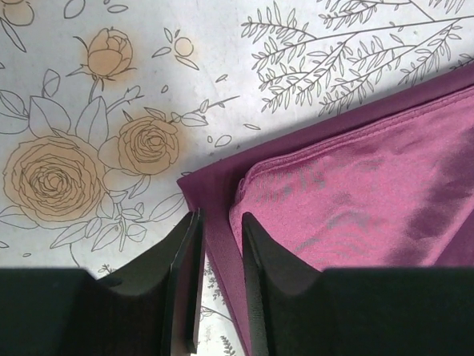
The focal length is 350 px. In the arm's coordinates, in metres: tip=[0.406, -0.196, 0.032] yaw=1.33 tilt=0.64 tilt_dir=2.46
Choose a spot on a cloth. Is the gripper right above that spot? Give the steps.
Cloth: pixel (454, 159)
Where the gripper would land: (210, 201)
Error right in the image ≈ 0.142 m
Error up in the image ≈ 0.011 m
Image right, in the arm's axes = (cos(yaw), sin(yaw)) = (cos(1.33), sin(1.33)) = (0.238, 0.971)
Image up, in the arm's axes = (-sin(yaw), cos(yaw)) = (-0.971, 0.238)
Move = error right × image right + error up × image up = 0.142 × (0.238, 0.971) + 0.011 × (-0.971, 0.238) = (0.023, 0.140) m
Goal = tip + move = (0.406, -0.196) + (0.023, 0.140) = (0.429, -0.056) m
Length of the move = √(0.023² + 0.140²) = 0.142 m
Lined up (within 0.02 m)? 0.142 ≥ 0.02, so no
